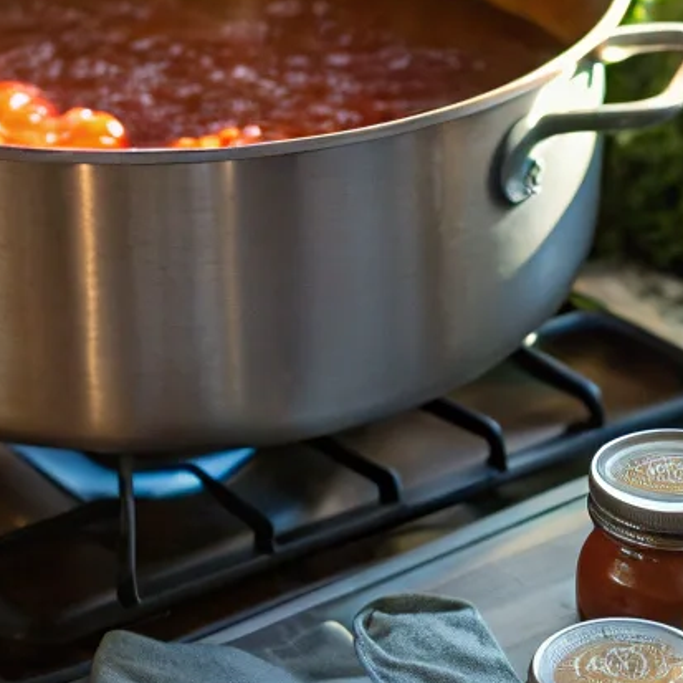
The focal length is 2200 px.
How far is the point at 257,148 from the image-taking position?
978 mm

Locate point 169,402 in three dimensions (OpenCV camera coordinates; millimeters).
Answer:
(-80, 29, 1046)

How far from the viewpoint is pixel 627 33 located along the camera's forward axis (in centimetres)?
114

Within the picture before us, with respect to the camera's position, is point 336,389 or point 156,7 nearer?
point 336,389

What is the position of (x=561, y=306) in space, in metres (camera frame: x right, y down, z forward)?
(0.13, -0.02, 1.26)

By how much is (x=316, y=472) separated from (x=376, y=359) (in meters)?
0.19

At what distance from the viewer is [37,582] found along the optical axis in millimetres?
1160

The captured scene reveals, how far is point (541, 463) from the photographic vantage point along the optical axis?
1213 mm

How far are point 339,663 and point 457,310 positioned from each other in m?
0.18

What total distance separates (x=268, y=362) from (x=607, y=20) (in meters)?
0.24

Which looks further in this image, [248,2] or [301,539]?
[248,2]

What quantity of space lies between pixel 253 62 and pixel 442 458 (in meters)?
0.29

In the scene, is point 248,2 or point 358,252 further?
point 248,2

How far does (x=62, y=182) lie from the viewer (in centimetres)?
99

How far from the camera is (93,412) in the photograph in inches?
41.3

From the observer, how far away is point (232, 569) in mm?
1122

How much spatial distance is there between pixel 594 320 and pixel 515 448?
153 millimetres

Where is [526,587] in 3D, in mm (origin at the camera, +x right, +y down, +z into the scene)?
(94, 125, 1117)

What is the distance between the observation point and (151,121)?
4.26ft

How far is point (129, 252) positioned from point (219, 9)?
49 cm

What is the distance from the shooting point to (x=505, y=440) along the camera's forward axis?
124cm
